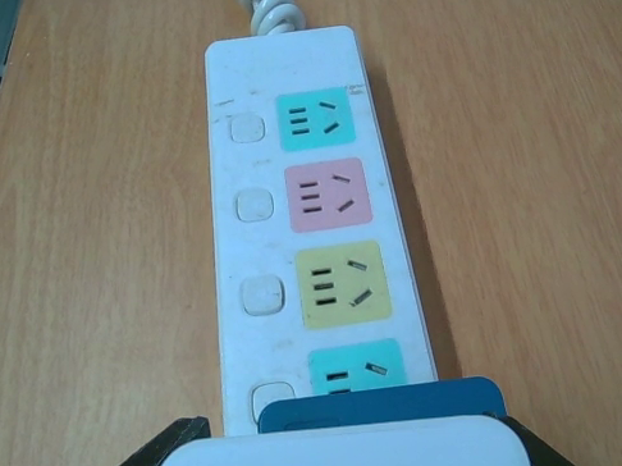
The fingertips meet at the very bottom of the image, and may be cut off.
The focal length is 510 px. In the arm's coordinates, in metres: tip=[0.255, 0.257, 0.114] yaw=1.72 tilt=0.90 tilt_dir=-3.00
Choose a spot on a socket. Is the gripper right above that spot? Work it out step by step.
Socket: at (341, 278)
Going straight down, the gripper lands at: (345, 446)
Gap right in the image: about -0.001 m
Gap up in the image: about 0.071 m
Image right, in the arm's axes = (cos(yaw), sin(yaw)) = (cos(1.72), sin(1.72)) = (-0.149, 0.989)
Image up, in the arm's axes = (-sin(yaw), cos(yaw)) = (-0.989, -0.149)
Move = gap right * image right + gap up * image up = -0.001 * (-0.149, 0.989) + 0.071 * (-0.989, -0.149) = (-0.070, -0.012) m
New position = tip + move = (0.255, 0.257) + (-0.070, -0.012) = (0.185, 0.245) m
Distance to move = sqrt((-0.070)^2 + (-0.012)^2) = 0.071 m
Lined up (within 0.02 m)? 0.071 >= 0.02, so no
